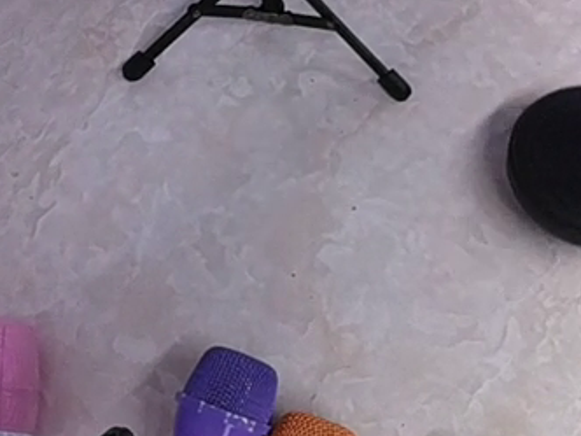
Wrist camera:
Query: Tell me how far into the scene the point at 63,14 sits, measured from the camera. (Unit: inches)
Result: 17.4
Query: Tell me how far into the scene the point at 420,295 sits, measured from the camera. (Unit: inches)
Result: 13.5
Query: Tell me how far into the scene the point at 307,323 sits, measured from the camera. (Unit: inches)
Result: 13.4
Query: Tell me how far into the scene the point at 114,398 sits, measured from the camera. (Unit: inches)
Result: 13.0
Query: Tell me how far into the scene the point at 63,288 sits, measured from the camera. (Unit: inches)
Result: 14.1
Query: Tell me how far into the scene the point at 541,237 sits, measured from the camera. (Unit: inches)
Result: 13.7
